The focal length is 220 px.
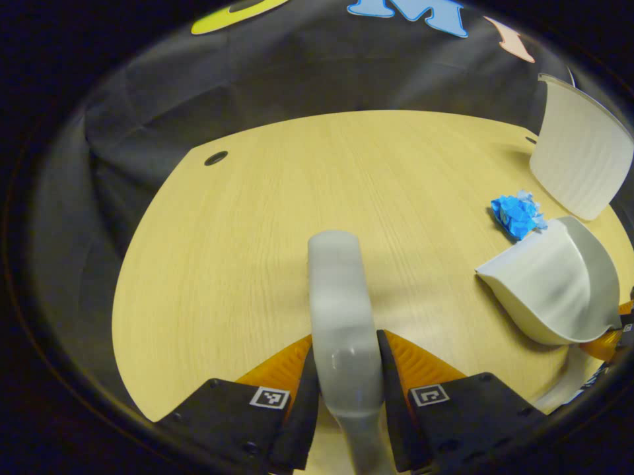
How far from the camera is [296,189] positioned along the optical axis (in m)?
0.27

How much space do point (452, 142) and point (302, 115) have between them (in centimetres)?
36.3

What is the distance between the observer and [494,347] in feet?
0.35

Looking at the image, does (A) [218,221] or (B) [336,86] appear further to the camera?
(B) [336,86]

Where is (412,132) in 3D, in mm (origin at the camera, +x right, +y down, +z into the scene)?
(181, -242, 337)

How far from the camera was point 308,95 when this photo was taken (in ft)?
1.30

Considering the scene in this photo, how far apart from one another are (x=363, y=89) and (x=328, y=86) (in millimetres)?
86

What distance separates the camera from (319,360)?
0.323 feet

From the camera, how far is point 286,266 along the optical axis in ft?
0.64

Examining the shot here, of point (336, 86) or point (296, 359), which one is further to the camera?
point (336, 86)

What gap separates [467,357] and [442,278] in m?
0.09

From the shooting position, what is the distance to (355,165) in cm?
28.1

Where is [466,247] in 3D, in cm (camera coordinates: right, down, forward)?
(15.1, 1.1, 17.3)

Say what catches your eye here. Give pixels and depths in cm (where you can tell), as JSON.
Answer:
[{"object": "blue trash", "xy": [515, 214], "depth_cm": 15.4}, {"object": "wooden desktop", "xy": [294, 198], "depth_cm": 25.2}, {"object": "dustpan", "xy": [552, 284]}, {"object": "grey broom", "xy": [341, 310], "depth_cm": 11.6}, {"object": "white bin", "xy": [578, 155]}]

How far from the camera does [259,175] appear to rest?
0.30 m

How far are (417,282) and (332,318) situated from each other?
94 mm

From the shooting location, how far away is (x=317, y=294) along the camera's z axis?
0.419 ft

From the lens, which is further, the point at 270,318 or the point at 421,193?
the point at 421,193
